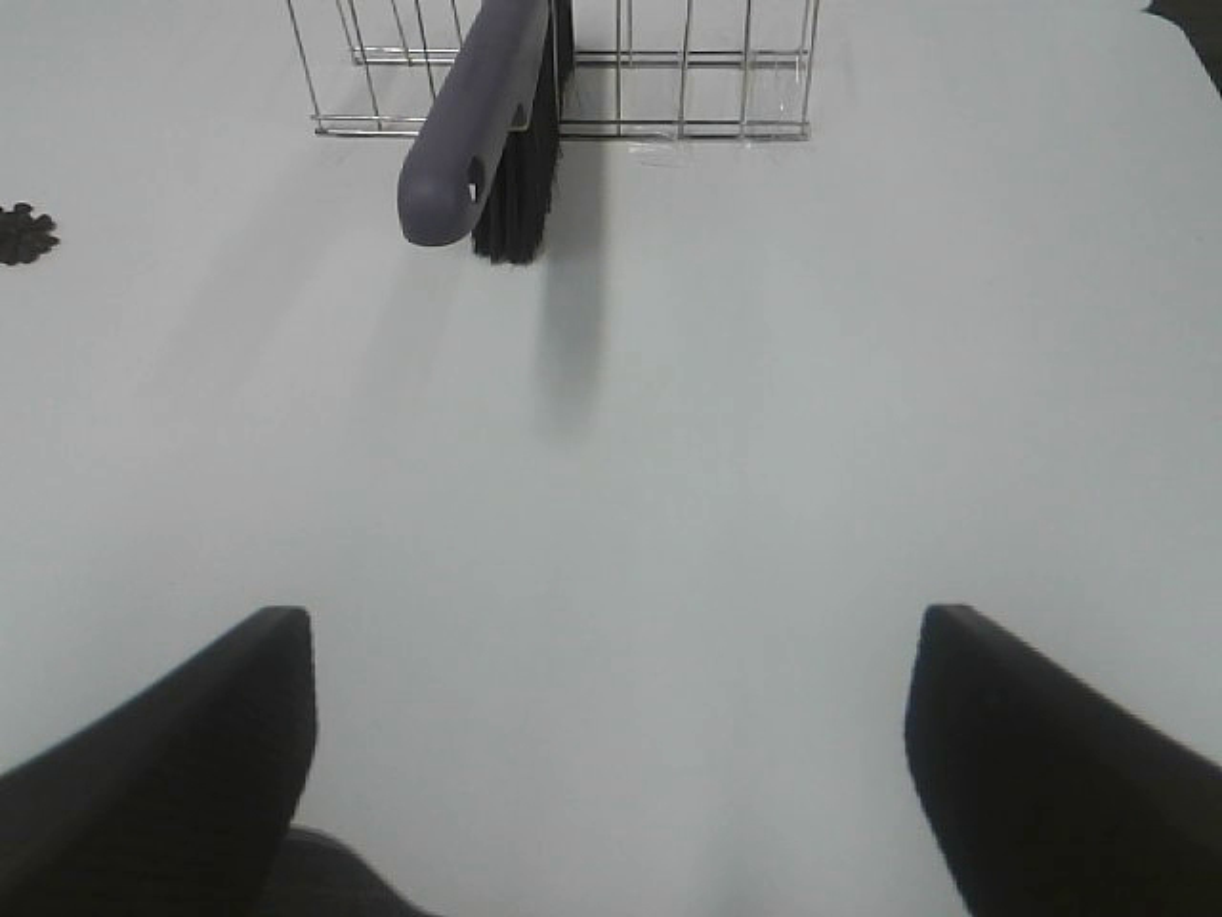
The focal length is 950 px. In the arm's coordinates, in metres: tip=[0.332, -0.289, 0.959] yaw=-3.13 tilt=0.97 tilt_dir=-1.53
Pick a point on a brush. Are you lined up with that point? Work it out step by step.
Brush: pixel (487, 115)
Spot straight below the gripper: below the picture
Gap right in the picture ≈ -0.047 m
Gap up in the picture ≈ 0.270 m
Picture right, in the arm's axes = (cos(yaw), sin(yaw)) = (cos(-3.13), sin(-3.13)) = (-1.000, -0.012)
Picture up, in the arm's axes = (-sin(yaw), cos(yaw)) = (0.012, -1.000)
Move = gap right × picture right + gap up × picture up = -0.047 × (-1.000, -0.012) + 0.270 × (0.012, -1.000) = (0.050, -0.269) m
Goal = tip + move = (0.332, -0.289) + (0.050, -0.269) = (0.382, -0.558) m
Distance to move = √(0.050² + (-0.269)²) = 0.274 m
Lined up (within 0.02 m)? 0.274 ≥ 0.02, so no
